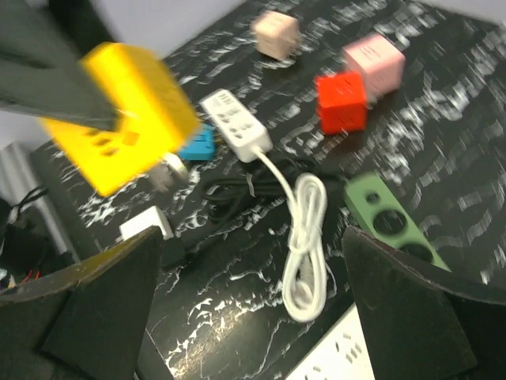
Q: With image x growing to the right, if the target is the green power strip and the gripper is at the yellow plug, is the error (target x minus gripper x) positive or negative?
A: positive
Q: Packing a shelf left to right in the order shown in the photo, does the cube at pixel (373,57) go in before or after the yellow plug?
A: after
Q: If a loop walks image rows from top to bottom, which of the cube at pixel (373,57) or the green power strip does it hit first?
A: the cube
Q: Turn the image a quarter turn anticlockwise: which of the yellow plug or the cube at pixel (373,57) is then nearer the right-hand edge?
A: the yellow plug
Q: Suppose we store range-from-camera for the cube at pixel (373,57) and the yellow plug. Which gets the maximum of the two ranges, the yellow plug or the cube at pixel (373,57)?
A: the cube
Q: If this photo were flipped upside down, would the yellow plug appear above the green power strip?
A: no
